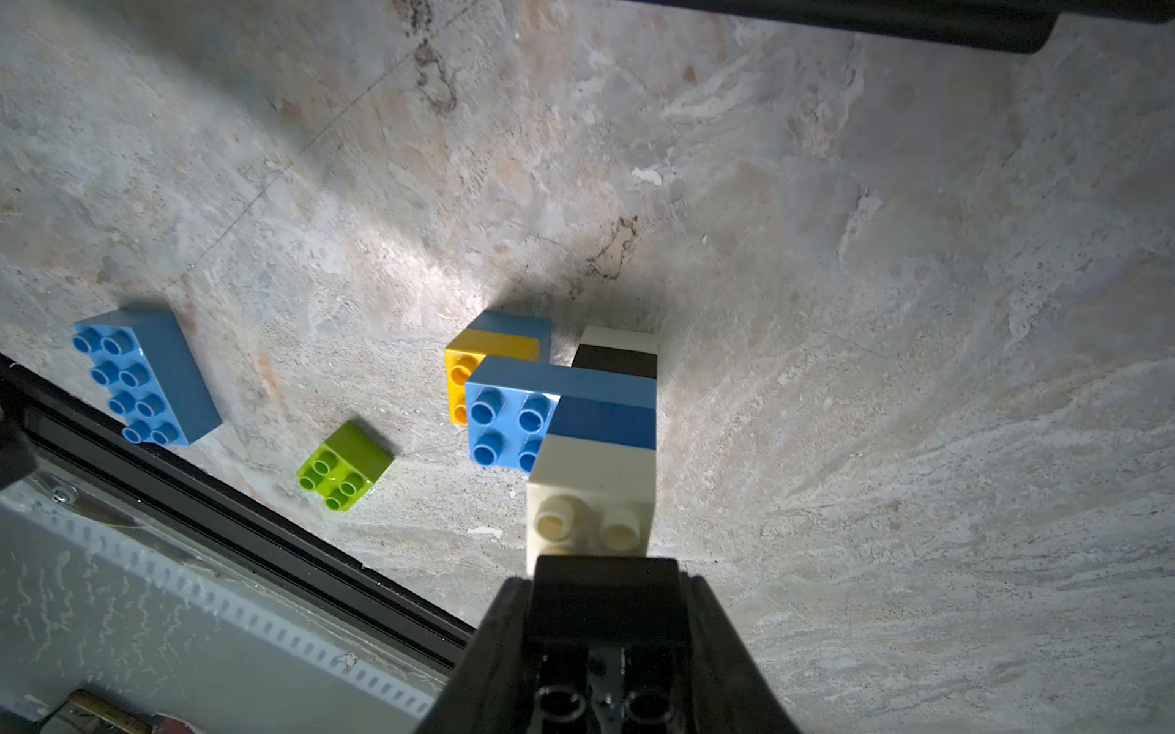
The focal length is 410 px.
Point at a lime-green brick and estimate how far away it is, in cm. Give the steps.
Position in the image: (349, 462)
Edges: (319, 448), (367, 489)
Apparent span = sqrt((367 - 319)**2 + (489 - 448)**2) = 63 px
Physical span ~ 3.1 cm
Distance from the camera = focal length * physical span / apparent span = 410 * 3.1 / 63 = 20.2 cm
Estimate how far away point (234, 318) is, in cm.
20.5
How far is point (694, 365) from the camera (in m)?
0.19
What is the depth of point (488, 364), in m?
0.15
